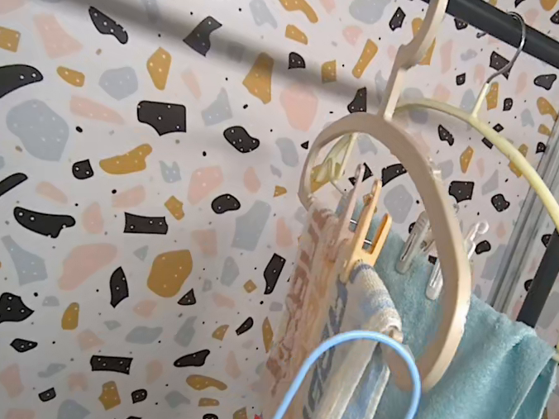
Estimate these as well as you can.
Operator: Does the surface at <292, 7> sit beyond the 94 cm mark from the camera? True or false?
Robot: false
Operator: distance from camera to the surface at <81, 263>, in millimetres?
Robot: 667 mm
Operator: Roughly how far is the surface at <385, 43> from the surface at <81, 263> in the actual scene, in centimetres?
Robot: 46.5 cm
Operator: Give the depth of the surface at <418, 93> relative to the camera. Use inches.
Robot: 31.5 in
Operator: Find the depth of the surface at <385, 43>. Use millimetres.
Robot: 762 mm
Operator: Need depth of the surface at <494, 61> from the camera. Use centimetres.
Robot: 83.6 cm
